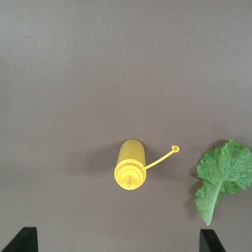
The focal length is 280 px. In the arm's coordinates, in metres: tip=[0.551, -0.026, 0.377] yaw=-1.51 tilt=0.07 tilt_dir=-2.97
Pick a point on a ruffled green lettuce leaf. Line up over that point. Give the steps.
Ruffled green lettuce leaf: pixel (227, 171)
Where the gripper would land: (130, 129)
Error right in the image ~ 0.187 m
Error up in the image ~ -0.082 m
Image right, in the arm's axes = (cos(yaw), sin(yaw)) = (cos(-1.51), sin(-1.51)) = (0.061, -0.998)
Image up, in the arm's axes = (-sin(yaw), cos(yaw)) = (0.998, 0.061)
Move = error right * image right + error up * image up = 0.187 * (0.061, -0.998) + (-0.082) * (0.998, 0.061) = (-0.070, -0.192) m
Target = tip + move = (0.551, -0.026) + (-0.070, -0.192) = (0.481, -0.218) m
Distance to move = sqrt((-0.070)**2 + (-0.192)**2) = 0.204 m
Lined up already (within 0.02 m)? 0.204 >= 0.02, so no
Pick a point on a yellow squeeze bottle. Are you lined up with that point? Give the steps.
Yellow squeeze bottle: pixel (129, 165)
Where the gripper would land: (130, 129)
Error right in the image ~ 0.001 m
Error up in the image ~ -0.029 m
Image right, in the arm's axes = (cos(yaw), sin(yaw)) = (cos(-1.51), sin(-1.51)) = (0.061, -0.998)
Image up, in the arm's axes = (-sin(yaw), cos(yaw)) = (0.998, 0.061)
Move = error right * image right + error up * image up = 0.001 * (0.061, -0.998) + (-0.029) * (0.998, 0.061) = (-0.029, -0.003) m
Target = tip + move = (0.551, -0.026) + (-0.029, -0.003) = (0.522, -0.029) m
Distance to move = sqrt((-0.029)**2 + (-0.003)**2) = 0.029 m
Lined up (within 0.02 m)? 0.029 >= 0.02, so no
